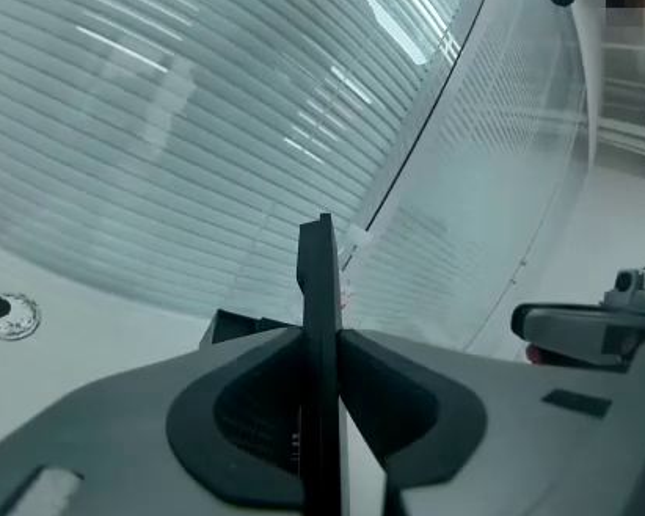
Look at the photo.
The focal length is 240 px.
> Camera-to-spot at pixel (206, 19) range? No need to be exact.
17 centimeters
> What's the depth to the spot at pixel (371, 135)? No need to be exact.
36 centimeters
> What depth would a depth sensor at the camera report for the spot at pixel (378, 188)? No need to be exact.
40 centimeters
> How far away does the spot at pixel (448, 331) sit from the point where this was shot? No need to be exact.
89 centimeters
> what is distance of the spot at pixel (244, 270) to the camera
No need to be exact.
38 centimeters
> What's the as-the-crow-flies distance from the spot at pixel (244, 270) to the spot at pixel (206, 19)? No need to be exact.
36 centimeters
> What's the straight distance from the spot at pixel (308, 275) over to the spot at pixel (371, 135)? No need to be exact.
33 centimeters
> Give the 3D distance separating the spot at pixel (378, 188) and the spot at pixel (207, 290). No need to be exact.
34 centimeters
